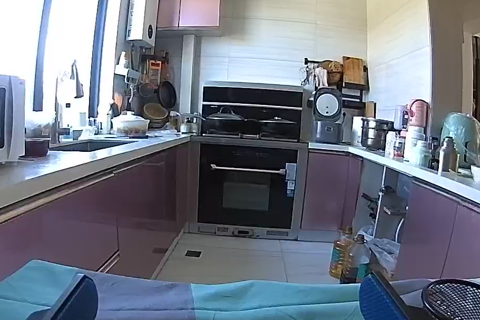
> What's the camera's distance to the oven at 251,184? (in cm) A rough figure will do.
252
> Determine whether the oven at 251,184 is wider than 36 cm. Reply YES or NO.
YES
